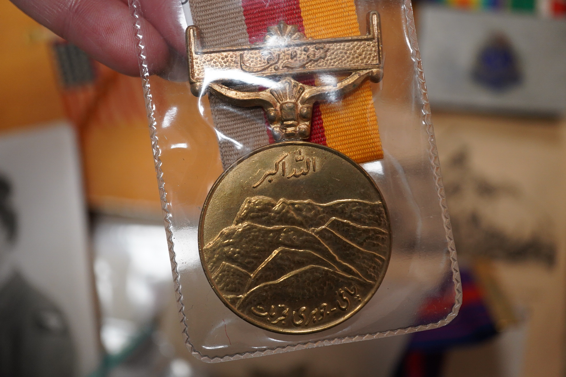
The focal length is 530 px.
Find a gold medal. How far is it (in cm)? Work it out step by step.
Location: (293, 191)
Edge pixels: (286, 26), (298, 331)
Size in pixels = sqrt((298 - 286)**2 + (331 - 26)**2) = 305 px
True size ~ 5.7 cm
Depth = focal length * true size / size in pixels = 530 * 5.7 / 305 = 9.9 cm
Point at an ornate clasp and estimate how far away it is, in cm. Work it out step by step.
Location: (283, 67)
Edge pixels: (190, 79), (382, 64)
Size in pixels = sqrt((382 - 190)**2 + (79 - 64)**2) = 193 px
True size ~ 3.6 cm
Depth = focal length * true size / size in pixels = 530 * 3.6 / 193 = 9.9 cm
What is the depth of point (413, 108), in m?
0.105
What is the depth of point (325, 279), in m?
0.097
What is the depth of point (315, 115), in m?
0.103
